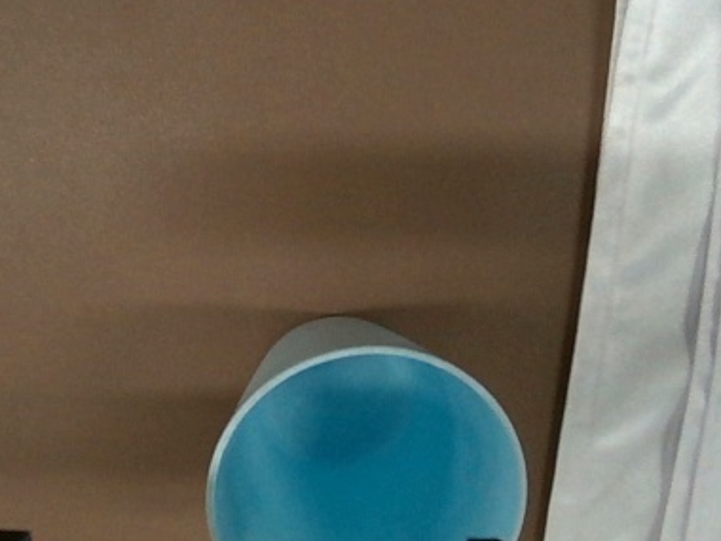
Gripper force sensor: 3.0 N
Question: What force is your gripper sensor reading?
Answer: My gripper force sensor is reading 3.0 N.

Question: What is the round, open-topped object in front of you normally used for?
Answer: It looks like a cup, which is normally used for holding drinks.

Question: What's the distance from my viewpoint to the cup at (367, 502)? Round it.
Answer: 24 centimetres

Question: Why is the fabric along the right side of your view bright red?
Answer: It isn't red; it's whitish-grey.

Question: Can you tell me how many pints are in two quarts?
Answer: Four pints.

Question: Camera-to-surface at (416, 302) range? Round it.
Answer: 25 centimetres

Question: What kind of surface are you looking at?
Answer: I'm looking at a plain, smooth brown surface.

